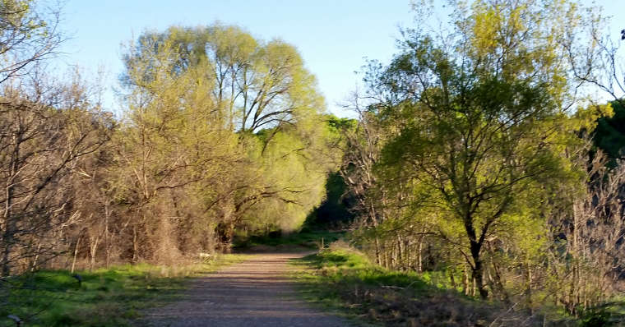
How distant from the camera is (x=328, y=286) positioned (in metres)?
16.5

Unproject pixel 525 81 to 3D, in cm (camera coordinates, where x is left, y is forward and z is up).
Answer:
(-642, 1497, 246)

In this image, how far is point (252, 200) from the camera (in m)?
36.7

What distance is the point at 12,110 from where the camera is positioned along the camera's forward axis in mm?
9578

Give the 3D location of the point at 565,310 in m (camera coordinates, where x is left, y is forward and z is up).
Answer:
(-8.45, 16.61, -4.90)

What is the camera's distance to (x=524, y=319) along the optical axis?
10148mm

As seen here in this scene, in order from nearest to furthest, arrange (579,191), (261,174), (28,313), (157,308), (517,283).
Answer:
(28,313) → (157,308) → (579,191) → (517,283) → (261,174)

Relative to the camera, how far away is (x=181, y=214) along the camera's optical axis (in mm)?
23516

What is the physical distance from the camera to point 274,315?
443 inches

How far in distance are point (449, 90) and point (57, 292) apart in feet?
40.0

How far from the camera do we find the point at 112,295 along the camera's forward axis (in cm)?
1291

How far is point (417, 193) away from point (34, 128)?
11234 mm

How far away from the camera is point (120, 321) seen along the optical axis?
9.93 metres

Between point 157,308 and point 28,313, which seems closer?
point 28,313

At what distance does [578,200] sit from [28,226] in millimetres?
17152

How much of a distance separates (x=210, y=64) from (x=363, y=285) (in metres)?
24.5

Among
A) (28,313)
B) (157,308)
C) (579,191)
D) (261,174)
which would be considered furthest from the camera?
(261,174)

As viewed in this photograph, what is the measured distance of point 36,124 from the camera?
33.7 ft

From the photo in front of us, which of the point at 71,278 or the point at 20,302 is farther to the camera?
the point at 71,278

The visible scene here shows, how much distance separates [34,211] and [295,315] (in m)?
5.89

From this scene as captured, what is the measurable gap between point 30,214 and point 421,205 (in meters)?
11.4

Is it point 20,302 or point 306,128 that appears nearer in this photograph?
point 20,302

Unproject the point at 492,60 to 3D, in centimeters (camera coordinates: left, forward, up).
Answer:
(-585, 1620, 336)
